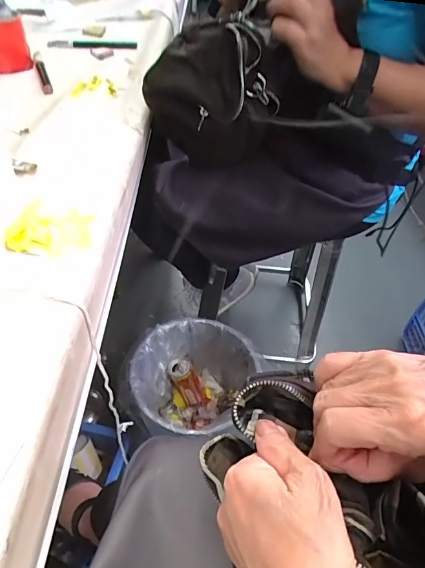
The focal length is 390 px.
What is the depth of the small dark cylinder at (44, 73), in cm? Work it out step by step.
Opposite edges: (35, 52), (49, 94)
Actual span ≈ 6.5 cm
Apparent span = √((49 − 35)² + (94 − 52)²) = 44 px
Distance = focal length × actual span ÷ apparent span = 390 × 6.5 ÷ 44 = 57.6 cm
